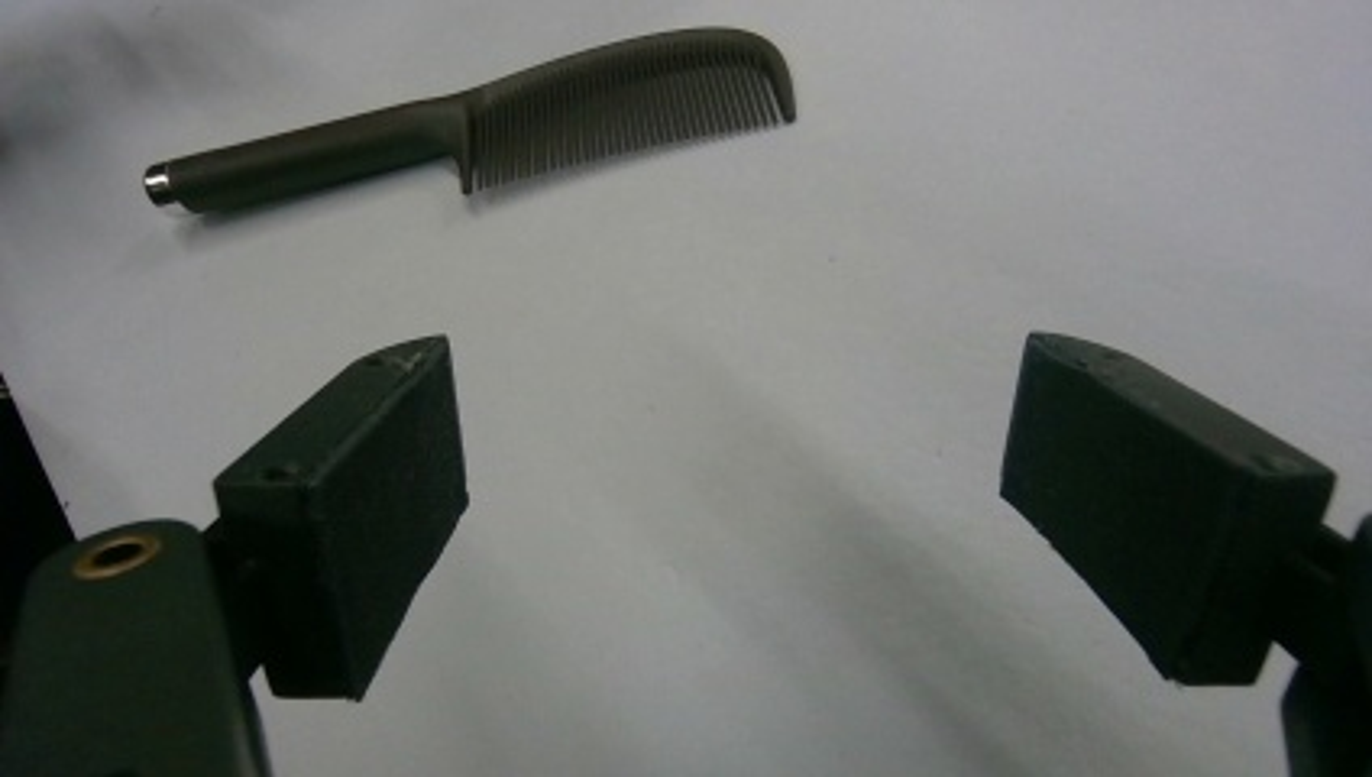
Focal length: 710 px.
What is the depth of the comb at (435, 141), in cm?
23.7
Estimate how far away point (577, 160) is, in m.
0.219
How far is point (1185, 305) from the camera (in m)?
0.153
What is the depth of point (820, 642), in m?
0.135
